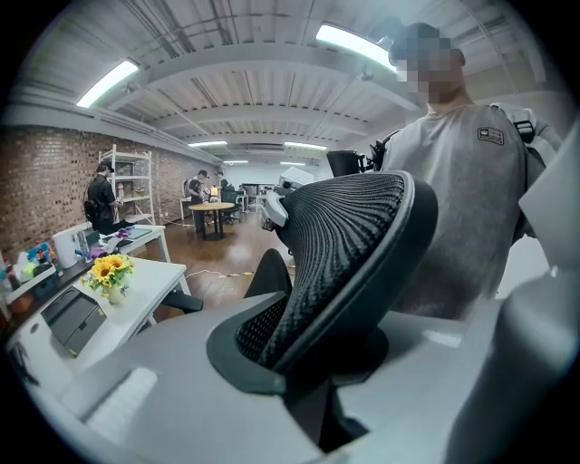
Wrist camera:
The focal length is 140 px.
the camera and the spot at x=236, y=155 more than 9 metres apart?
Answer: no
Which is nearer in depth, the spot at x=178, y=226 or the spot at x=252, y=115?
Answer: the spot at x=252, y=115
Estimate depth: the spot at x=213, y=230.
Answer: about 3.19 metres
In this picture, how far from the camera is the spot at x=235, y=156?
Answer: about 4.19 metres
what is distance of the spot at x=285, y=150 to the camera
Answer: about 4.22 metres
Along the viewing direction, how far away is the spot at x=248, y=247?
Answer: about 2.52 metres
